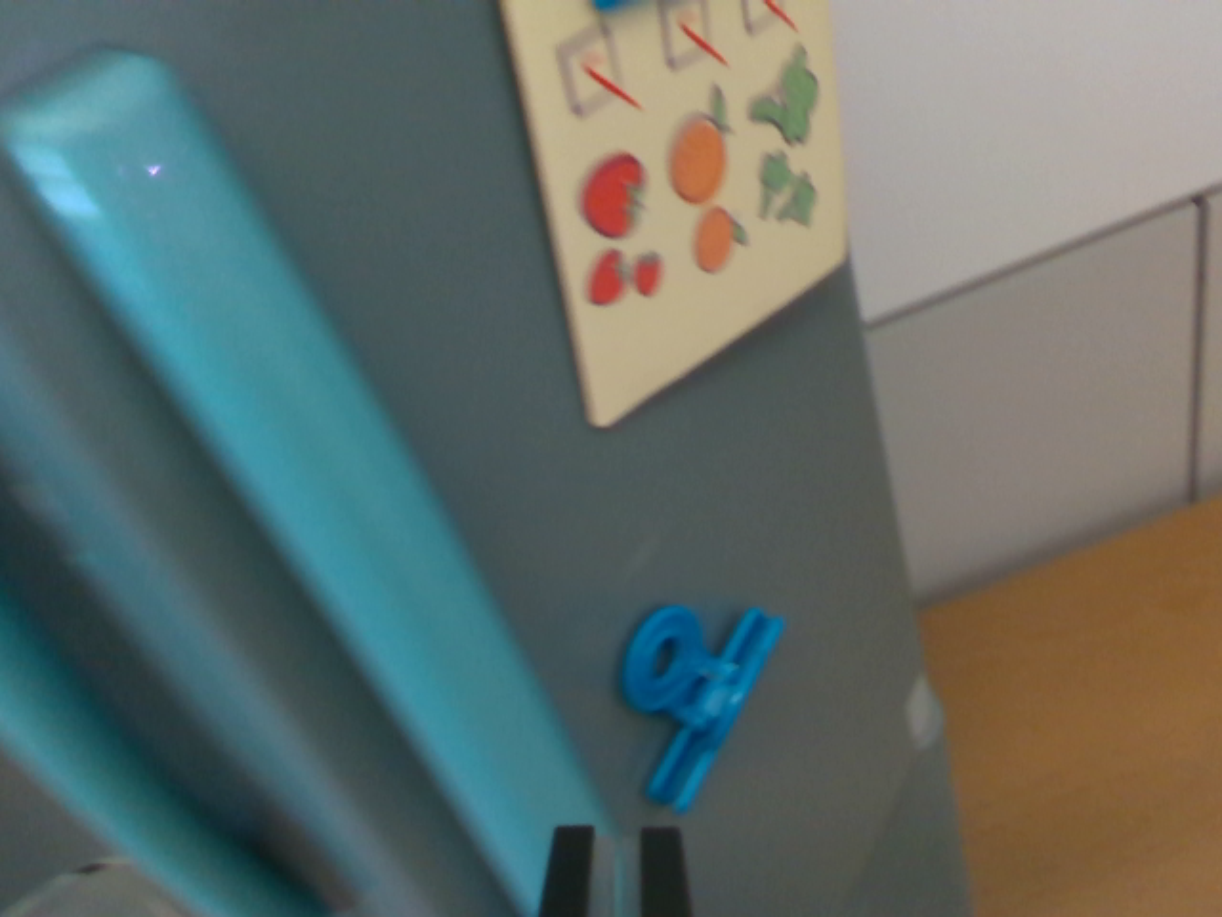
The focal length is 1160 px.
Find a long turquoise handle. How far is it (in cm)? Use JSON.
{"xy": [287, 478], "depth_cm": 15.3}
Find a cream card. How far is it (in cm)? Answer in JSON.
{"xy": [669, 191], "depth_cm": 22.1}
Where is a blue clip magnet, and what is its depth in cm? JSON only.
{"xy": [697, 698], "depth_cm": 26.4}
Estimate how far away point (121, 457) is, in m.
0.15
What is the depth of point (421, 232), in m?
0.18
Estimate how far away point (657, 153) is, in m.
0.22
